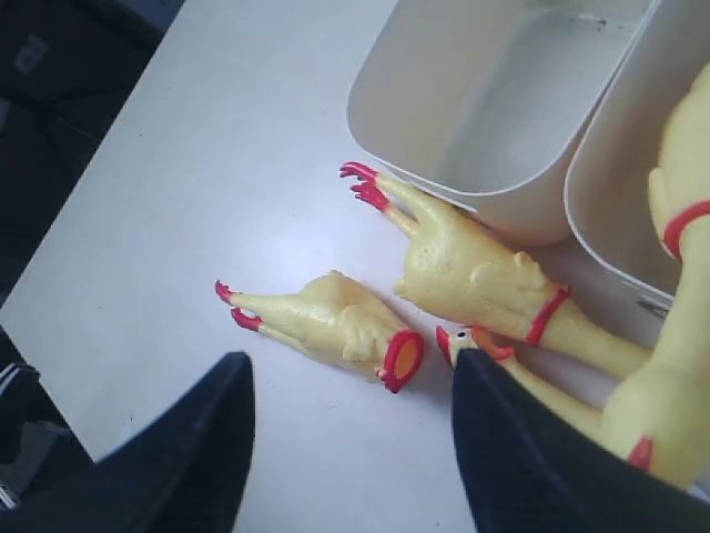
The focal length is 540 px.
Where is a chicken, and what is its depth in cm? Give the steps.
Pixel: (336, 322)
Opposite edges: (305, 353), (340, 273)
Apparent size = sqrt((340 - 305)^2 + (353 - 273)^2) = 87 px
Physical size ≈ 7.8 cm
Depth = focal length * physical size / apparent size = 540 * 7.8 / 87 = 48.4 cm
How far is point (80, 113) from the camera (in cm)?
165.4
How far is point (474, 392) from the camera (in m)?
0.102
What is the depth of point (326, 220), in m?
0.592
